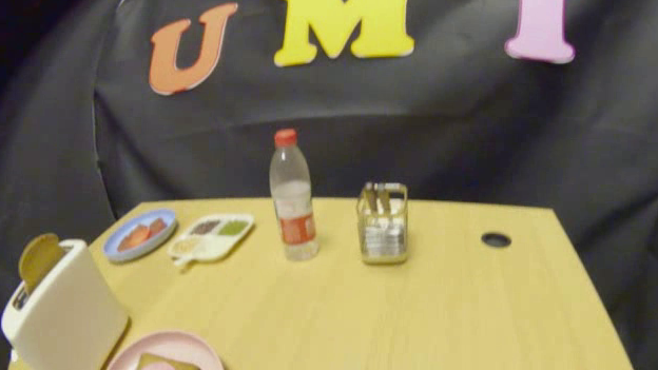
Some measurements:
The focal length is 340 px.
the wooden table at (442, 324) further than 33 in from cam nope
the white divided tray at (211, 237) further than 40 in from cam nope
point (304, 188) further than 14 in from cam yep
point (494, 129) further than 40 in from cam nope
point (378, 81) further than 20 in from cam yep
